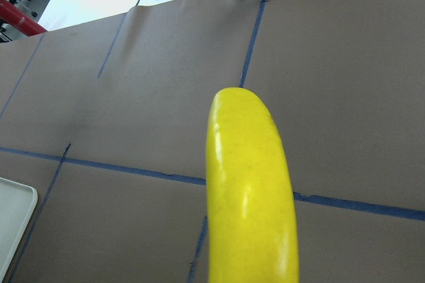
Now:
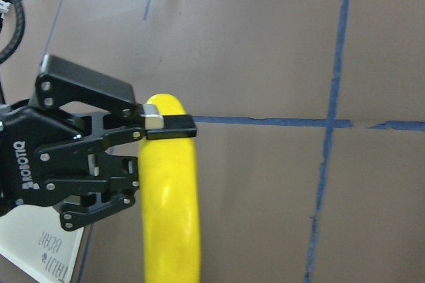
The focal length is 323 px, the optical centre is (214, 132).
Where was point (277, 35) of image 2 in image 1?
[191, 106]
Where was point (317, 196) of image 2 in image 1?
[197, 245]
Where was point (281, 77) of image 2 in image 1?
[188, 141]
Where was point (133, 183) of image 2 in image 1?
moved
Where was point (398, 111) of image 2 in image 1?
hidden
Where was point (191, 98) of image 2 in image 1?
[121, 150]
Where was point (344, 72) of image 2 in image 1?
hidden
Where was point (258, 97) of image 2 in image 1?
[170, 156]
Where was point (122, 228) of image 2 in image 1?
[43, 263]
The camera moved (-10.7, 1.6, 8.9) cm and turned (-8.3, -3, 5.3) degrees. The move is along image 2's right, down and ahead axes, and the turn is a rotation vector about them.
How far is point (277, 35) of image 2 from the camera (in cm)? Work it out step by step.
Match in image 1: (191, 106)
Lens distortion: small
Without the rotation = (191, 106) rotated by (8.3, 3, -5.3) degrees = (203, 60)
Disparity in x = 203 - 277 = -74 px
Pixels from centre = 203 - 214 = -11 px
Depth = (focal length * move right - pixels from centre * move ahead) / disparity = (323 * (-10.7) - (-11) * 8.9) / (-74) = (-3456.1 - (-97.9)) / (-74) = -3358.2 / (-74) = 45.4 cm
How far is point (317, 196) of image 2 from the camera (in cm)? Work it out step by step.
Match in image 1: (197, 245)
Lens distortion: small
Without the rotation = (197, 245) rotated by (8.3, 3, -5.3) degrees = (222, 195)
Disparity in x = 222 - 317 = -95 px
Pixels from centre = 222 - 214 = 8 px
Depth = (focal length * move right - pixels from centre * move ahead) / disparity = (323 * (-10.7) - 8 * 8.9) / (-95) = (-3456.1 - 71.2) / (-95) = -3527.3 / (-95) = 37.1 cm
